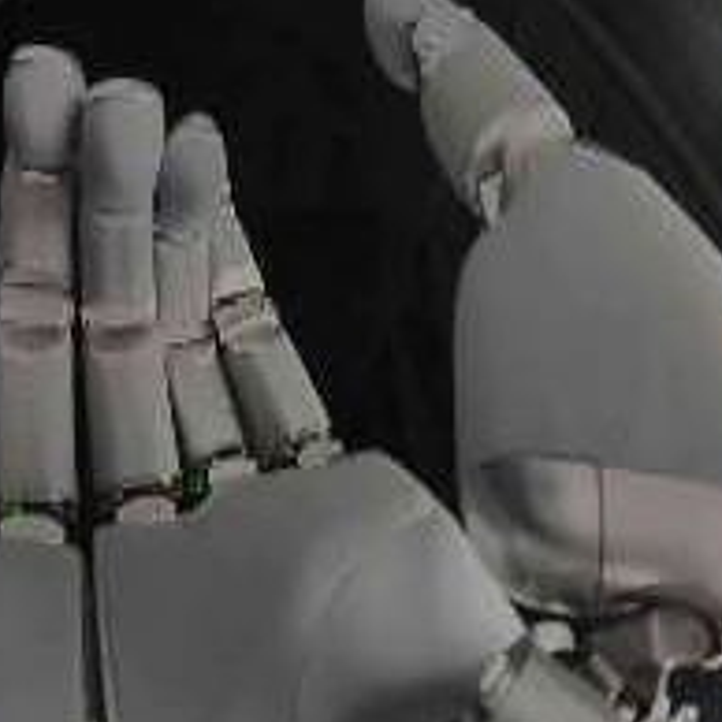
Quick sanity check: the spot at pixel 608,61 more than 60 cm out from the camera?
yep
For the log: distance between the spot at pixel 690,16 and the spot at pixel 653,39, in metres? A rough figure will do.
approximately 0.28 m
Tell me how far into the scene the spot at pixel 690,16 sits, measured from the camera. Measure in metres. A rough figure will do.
approximately 1.12 m
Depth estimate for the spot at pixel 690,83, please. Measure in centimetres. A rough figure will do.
approximately 108 cm
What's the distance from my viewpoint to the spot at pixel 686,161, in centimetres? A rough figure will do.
approximately 104 cm
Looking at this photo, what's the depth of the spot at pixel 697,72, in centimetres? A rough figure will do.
approximately 111 cm
